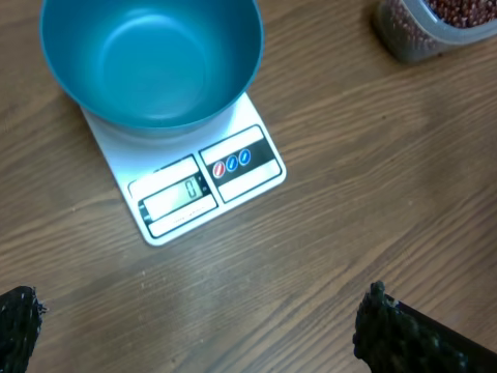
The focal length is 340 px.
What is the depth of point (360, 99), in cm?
37.9
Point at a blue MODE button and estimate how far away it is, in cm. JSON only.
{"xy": [245, 154], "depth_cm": 32.6}
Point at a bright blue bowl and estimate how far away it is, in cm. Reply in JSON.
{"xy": [153, 60], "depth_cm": 31.1}
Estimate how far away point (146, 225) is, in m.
0.301
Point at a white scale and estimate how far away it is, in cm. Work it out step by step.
Position in the image: (193, 174)
Edges: (116, 180), (256, 110)
Span in pixels = sqrt((256 - 116)^2 + (180 - 110)^2) = 157 px
Physical span ≈ 15.1 cm
Depth = focal length * physical span / span in pixels = 340 * 15.1 / 157 = 32.7 cm
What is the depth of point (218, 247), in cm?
32.2
